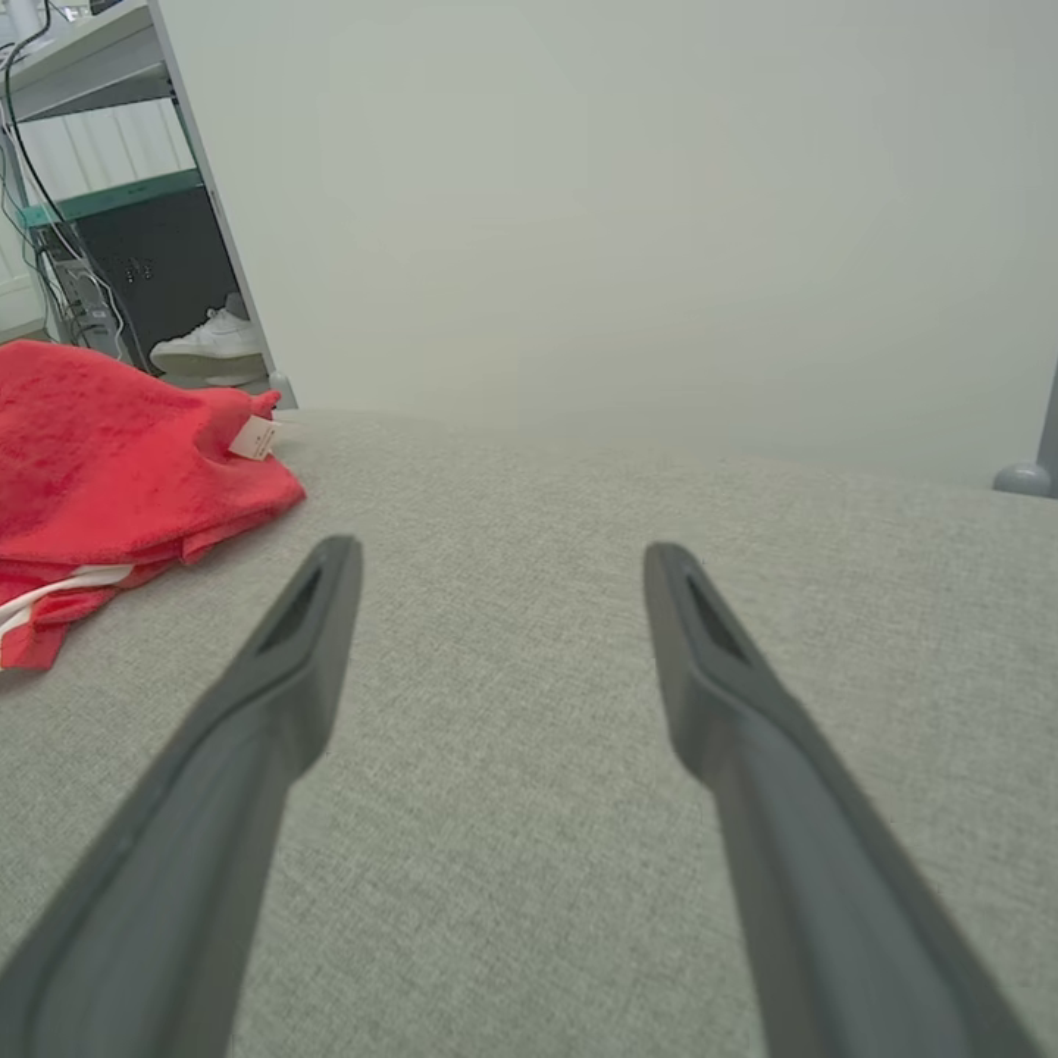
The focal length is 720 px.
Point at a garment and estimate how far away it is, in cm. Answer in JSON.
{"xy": [74, 487], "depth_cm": 34.8}
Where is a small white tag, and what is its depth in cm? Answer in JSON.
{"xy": [250, 445], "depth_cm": 41.1}
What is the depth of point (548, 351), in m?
0.771
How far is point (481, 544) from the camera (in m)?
0.340
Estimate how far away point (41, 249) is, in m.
1.858
